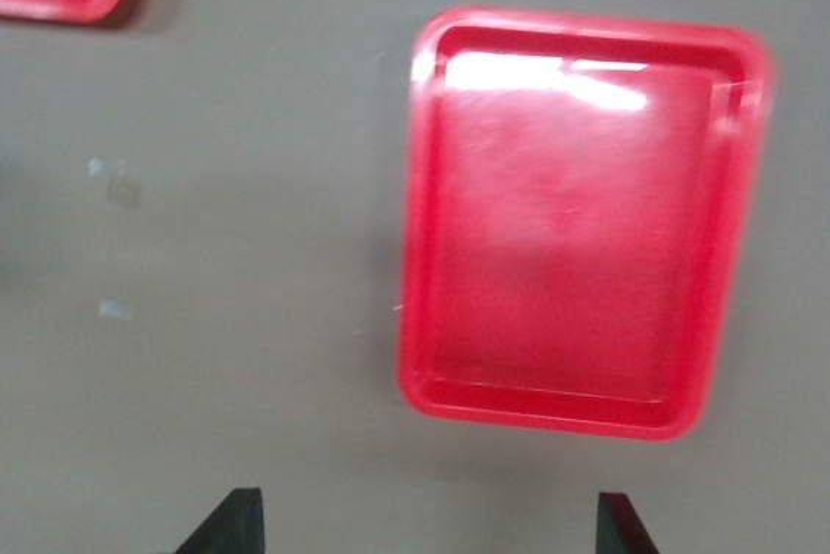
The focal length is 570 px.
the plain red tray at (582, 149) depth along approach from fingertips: 31.6 cm.
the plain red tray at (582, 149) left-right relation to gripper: Right.
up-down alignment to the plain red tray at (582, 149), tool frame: Up by 14.6 cm.
